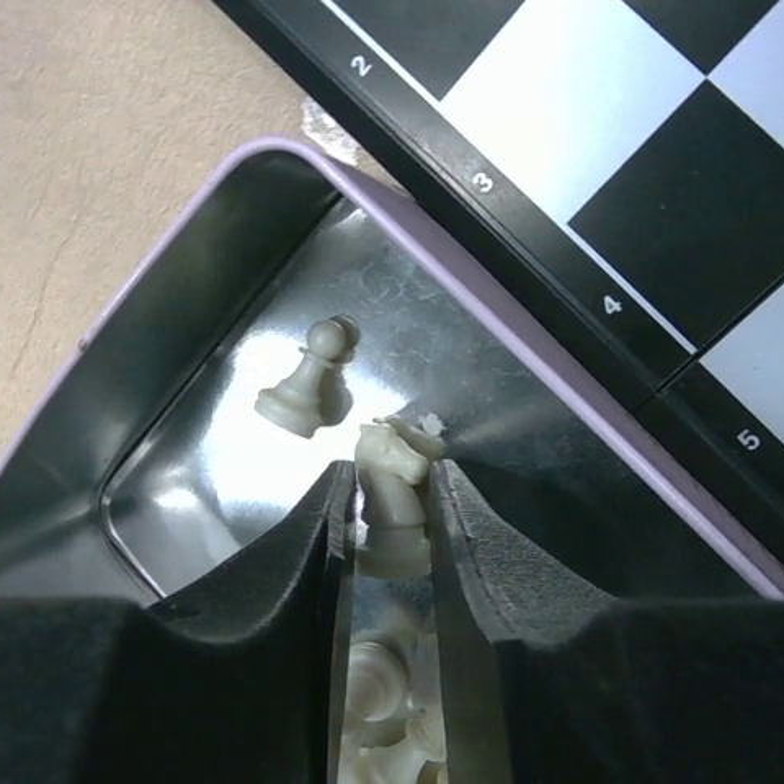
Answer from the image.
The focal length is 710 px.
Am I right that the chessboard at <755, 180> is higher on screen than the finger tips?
Yes.
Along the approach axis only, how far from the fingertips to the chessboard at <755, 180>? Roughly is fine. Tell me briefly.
Looks like 2 centimetres.
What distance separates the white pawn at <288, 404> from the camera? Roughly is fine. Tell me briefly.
Its depth is about 15 centimetres.
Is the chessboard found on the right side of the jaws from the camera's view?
Yes
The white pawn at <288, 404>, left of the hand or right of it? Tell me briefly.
Looks like left.
